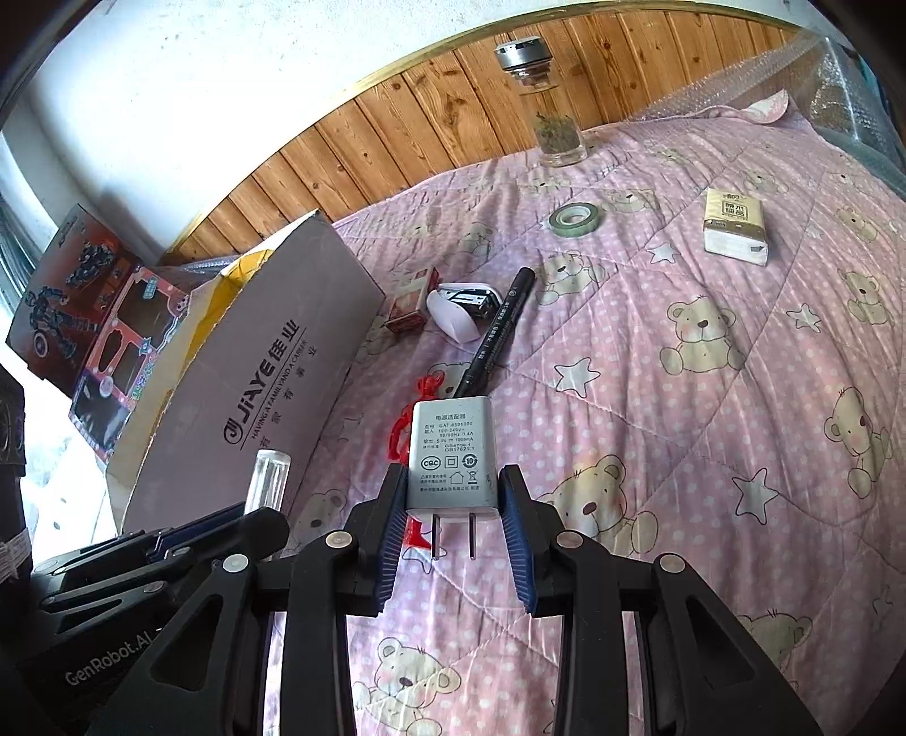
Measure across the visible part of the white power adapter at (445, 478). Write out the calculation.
Real size: about 2.9 cm
Opposite edges: (408, 481), (496, 476)
Size in the image = sqrt((496 - 408)^2 + (481 - 476)^2) = 88 px
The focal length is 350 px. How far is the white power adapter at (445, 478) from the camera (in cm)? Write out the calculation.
Distance from the camera = focal length * real size / size in the image = 350 * 2.9 / 88 = 11.5 cm
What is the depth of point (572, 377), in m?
0.20
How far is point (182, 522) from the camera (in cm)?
16.0
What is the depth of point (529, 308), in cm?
25.0
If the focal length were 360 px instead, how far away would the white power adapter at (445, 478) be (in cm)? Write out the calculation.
Distance from the camera = focal length * real size / size in the image = 360 * 2.9 / 88 = 11.9 cm
